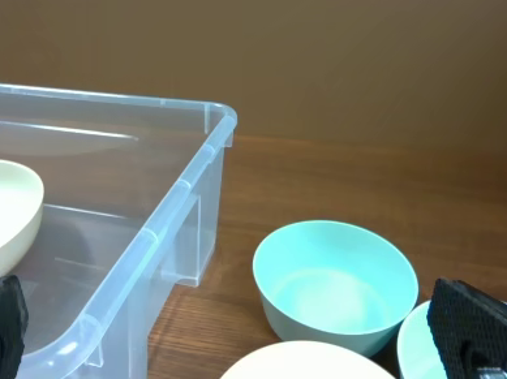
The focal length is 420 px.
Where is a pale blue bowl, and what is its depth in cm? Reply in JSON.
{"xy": [334, 274], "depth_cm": 36.3}
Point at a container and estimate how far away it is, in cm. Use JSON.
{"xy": [125, 151], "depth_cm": 40.7}
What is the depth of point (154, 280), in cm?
28.6
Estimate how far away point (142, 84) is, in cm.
63.4
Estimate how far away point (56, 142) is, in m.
0.423
